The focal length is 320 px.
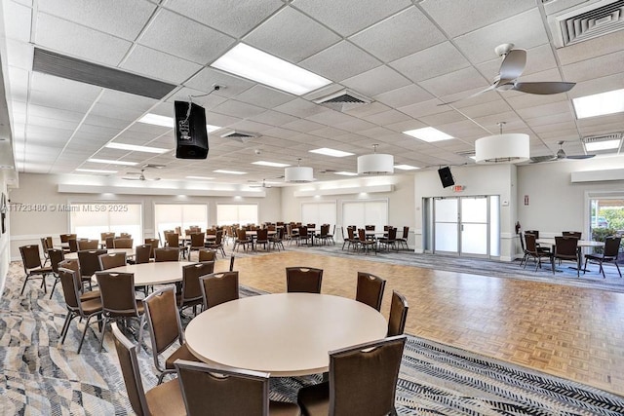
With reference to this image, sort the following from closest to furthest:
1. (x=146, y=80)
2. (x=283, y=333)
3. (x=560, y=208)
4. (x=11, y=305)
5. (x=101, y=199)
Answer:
(x=283, y=333), (x=146, y=80), (x=11, y=305), (x=560, y=208), (x=101, y=199)

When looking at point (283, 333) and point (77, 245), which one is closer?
point (283, 333)

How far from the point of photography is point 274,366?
170 cm

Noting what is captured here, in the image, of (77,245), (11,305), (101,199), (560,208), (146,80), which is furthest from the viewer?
(101,199)

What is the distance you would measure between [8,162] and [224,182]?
32.3 ft

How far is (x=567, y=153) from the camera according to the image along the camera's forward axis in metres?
8.25

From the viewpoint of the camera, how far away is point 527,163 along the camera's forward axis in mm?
9805

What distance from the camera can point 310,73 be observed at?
3.38 meters

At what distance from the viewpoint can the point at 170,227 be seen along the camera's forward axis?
1468 centimetres

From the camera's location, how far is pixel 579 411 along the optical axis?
8.32ft

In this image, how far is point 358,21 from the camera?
8.09 ft

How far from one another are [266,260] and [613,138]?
9.05 meters

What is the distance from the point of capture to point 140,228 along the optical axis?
44.6ft

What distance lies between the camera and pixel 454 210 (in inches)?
441

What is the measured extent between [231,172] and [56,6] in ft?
31.1

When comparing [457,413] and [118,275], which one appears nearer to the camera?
[457,413]

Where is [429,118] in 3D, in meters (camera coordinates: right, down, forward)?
(1.86, -1.42, 5.01)

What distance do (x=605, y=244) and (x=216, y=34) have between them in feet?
31.1

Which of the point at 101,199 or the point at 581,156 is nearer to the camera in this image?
the point at 581,156

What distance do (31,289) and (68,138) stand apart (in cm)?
335

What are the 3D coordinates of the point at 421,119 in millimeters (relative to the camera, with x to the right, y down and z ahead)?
(1755, -1420, 5062)

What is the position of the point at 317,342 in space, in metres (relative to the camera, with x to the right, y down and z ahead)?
(0.03, 0.86, 2.01)

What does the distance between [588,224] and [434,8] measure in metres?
10.4
